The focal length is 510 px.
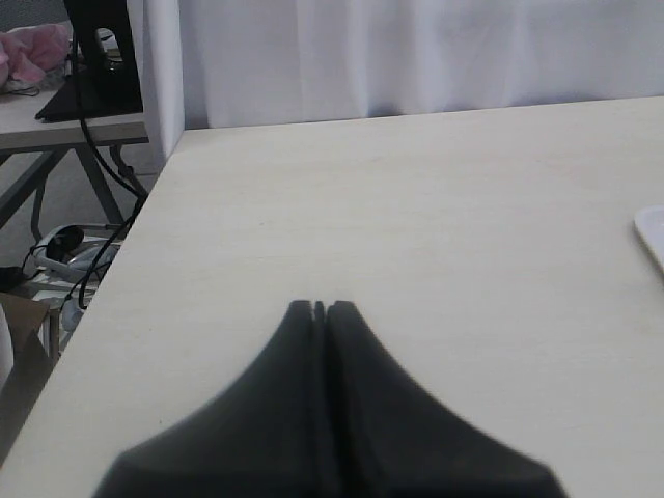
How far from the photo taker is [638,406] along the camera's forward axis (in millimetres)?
290

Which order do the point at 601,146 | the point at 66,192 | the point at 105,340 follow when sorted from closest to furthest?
the point at 105,340
the point at 601,146
the point at 66,192

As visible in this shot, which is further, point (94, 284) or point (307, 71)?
point (94, 284)

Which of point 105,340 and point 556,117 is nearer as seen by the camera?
point 105,340

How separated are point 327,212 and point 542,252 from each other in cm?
19.5

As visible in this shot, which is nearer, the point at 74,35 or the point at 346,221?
the point at 346,221

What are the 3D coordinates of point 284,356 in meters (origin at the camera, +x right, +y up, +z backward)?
(-0.008, -0.023, -0.089)

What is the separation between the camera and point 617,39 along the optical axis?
0.607m

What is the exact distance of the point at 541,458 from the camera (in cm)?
28.9

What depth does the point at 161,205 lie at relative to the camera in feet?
1.771

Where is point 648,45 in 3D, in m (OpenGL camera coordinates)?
(0.375, 0.213, -0.606)

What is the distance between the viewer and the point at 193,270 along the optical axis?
445 mm

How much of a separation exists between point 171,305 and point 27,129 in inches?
21.47

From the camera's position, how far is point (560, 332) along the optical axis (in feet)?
1.125

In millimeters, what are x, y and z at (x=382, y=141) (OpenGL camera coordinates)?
(62, 101, -610)

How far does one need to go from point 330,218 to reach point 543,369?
235 millimetres

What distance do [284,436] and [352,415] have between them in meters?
0.013

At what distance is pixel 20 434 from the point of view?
1.054 feet

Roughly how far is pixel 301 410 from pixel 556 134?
0.586 metres

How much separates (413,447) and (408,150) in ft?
1.769

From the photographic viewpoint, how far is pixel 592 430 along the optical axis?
0.919ft

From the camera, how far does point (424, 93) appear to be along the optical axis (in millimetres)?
648

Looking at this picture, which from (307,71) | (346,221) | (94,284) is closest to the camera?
(346,221)
